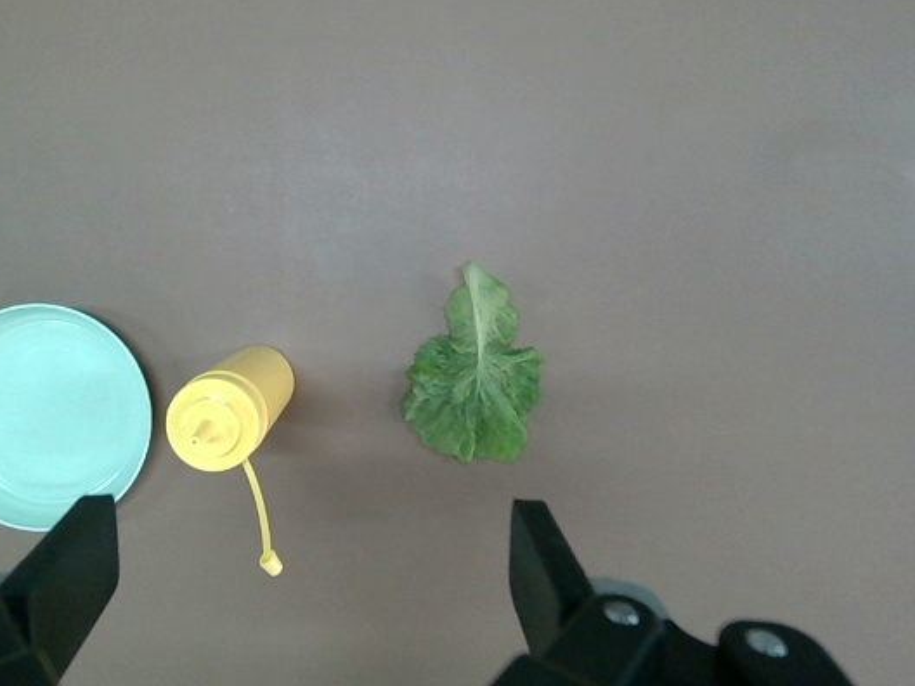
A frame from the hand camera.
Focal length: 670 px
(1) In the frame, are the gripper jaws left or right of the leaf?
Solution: left
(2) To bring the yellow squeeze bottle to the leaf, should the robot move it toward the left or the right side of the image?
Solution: right
